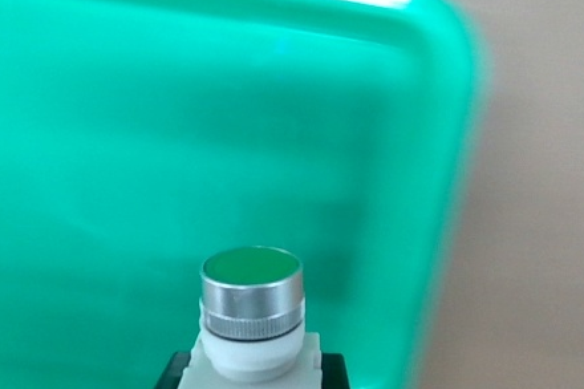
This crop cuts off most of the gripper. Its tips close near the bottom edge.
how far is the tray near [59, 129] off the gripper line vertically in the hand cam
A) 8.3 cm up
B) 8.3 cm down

A

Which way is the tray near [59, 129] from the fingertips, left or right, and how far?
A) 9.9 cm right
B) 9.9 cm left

B

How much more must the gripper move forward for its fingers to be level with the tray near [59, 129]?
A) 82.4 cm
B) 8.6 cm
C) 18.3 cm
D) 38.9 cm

B

